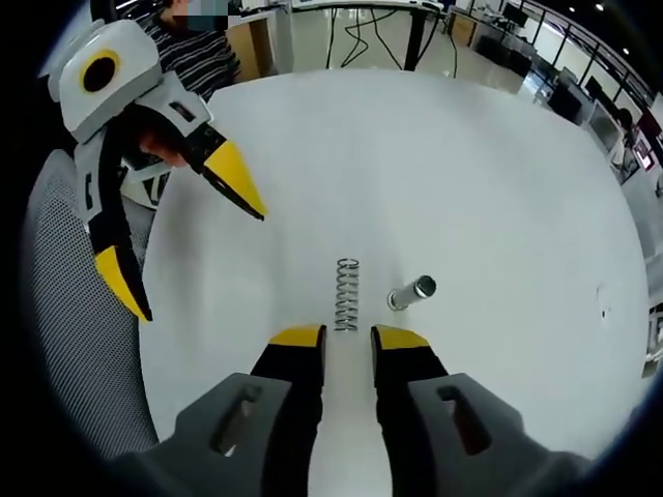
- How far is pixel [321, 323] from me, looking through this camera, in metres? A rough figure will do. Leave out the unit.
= 0.15
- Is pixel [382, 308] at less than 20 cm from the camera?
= Yes
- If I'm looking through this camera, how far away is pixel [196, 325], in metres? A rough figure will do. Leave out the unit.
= 0.14
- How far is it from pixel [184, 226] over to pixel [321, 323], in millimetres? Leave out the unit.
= 162
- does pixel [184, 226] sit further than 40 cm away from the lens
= No
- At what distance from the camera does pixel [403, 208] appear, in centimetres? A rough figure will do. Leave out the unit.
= 19
